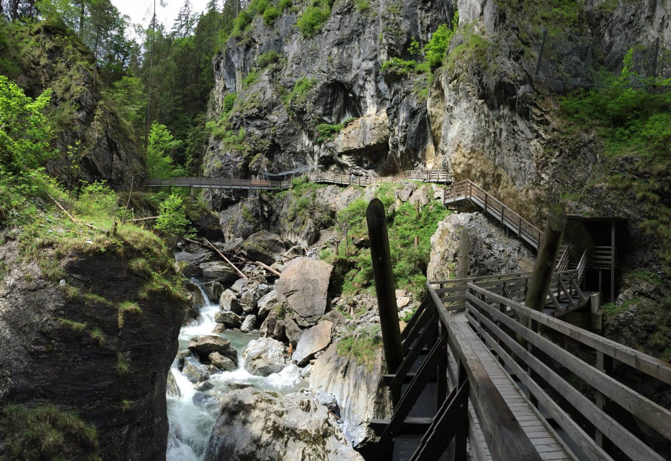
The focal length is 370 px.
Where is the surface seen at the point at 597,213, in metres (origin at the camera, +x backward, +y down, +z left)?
(-15.05, -0.69, -10.57)

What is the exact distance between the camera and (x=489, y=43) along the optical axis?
18938 millimetres

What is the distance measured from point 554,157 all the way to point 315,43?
29393 millimetres

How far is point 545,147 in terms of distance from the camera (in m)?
16.9

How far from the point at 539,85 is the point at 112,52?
33.4m

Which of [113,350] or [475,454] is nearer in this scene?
[475,454]

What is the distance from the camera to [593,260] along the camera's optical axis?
572 inches

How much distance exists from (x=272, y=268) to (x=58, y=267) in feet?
60.9

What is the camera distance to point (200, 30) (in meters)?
59.8

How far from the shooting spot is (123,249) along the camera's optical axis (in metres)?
8.28

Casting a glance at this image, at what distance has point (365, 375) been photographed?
12.2m

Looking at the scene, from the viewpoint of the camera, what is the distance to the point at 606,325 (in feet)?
41.5

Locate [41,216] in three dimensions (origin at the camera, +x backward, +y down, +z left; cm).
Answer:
(-825, -30, 650)

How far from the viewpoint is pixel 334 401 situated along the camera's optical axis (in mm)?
11945

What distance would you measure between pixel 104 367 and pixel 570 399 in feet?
26.8

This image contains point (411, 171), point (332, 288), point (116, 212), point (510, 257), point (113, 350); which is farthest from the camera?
point (411, 171)

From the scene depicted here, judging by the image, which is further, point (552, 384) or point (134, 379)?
point (134, 379)

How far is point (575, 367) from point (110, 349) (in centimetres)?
828

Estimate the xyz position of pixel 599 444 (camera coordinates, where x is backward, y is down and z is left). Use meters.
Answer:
(-2.25, 1.29, -1.59)

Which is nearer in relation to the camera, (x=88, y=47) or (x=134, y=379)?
(x=134, y=379)

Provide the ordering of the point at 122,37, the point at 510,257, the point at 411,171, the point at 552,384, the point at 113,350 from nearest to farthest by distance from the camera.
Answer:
the point at 552,384 → the point at 113,350 → the point at 510,257 → the point at 411,171 → the point at 122,37

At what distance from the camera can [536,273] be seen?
6273mm

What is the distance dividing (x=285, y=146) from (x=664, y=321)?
110ft
